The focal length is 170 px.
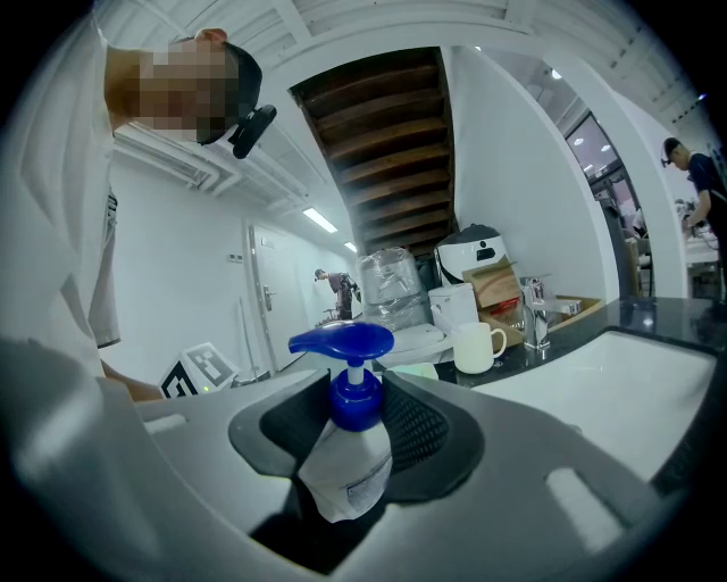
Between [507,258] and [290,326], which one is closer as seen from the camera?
[507,258]

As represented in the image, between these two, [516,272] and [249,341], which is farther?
[249,341]

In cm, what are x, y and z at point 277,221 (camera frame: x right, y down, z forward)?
(-137.2, -111.9, 260.2)

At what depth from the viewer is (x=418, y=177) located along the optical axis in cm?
163.0

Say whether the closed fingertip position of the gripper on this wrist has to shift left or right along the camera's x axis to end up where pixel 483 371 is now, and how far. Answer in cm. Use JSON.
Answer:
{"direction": "right", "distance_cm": 26.0}

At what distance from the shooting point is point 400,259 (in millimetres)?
1359

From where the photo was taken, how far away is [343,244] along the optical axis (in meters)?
4.636

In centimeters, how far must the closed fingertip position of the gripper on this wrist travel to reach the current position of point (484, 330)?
32.4

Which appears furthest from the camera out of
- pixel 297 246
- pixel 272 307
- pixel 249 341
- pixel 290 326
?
pixel 297 246

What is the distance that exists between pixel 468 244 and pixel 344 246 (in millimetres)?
3873

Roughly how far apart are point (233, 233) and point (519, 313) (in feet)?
9.161

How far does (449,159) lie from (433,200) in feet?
1.636

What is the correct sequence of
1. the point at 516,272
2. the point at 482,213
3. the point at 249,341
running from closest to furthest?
the point at 516,272 < the point at 482,213 < the point at 249,341

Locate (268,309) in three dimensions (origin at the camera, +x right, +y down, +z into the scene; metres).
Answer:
(-1.186, 0.280, 2.070)

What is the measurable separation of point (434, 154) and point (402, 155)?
0.317 m

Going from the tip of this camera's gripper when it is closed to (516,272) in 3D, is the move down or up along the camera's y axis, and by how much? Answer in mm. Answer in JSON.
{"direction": "up", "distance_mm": 180}

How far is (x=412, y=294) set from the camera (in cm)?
133.6

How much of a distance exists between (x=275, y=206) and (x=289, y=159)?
0.779 m

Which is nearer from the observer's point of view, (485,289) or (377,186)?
(485,289)

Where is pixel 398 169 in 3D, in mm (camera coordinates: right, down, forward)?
(404, -1254, 1591)

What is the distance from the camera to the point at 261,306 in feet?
6.442

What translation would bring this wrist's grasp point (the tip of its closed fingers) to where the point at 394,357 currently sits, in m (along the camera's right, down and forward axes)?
(0.208, 0.351, 0.842)

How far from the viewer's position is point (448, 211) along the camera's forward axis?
6.383 ft

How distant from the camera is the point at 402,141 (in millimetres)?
1325

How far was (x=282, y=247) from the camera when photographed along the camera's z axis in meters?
2.594

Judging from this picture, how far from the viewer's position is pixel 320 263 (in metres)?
3.773

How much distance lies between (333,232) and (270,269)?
1989 mm
